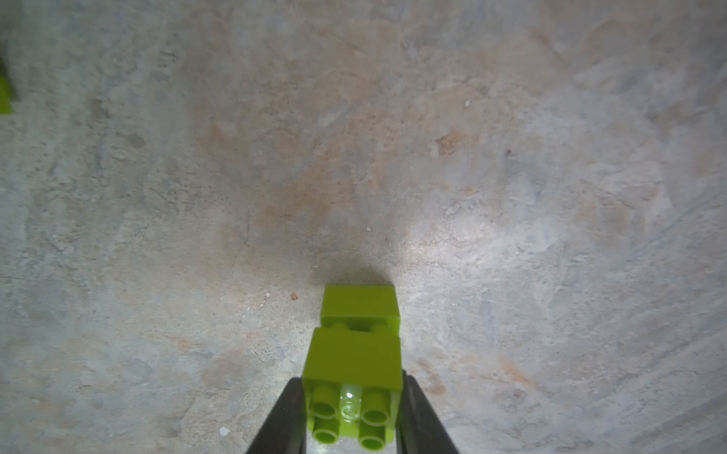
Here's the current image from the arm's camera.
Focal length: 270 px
<question>delta depth the surface at 236,206 vs the surface at 461,29? Roughly is fine.</question>
<answer>21 millimetres</answer>
<question>delta depth the surface at 138,344 vs the surface at 387,77? Roughly is fine.</question>
<answer>46 millimetres</answer>
<question>Work out how far the surface at 81,170 is from the camera's viewpoint. Roughly is fine.</question>
<answer>91 millimetres</answer>
<question>Tell me the distance from the viewpoint to the surface at 596,38. Roughly is fine.</question>
<answer>78 millimetres</answer>
<question>What distance is the surface at 211,13 from the camera at? Roughly is fine.</question>
<answer>75 millimetres</answer>
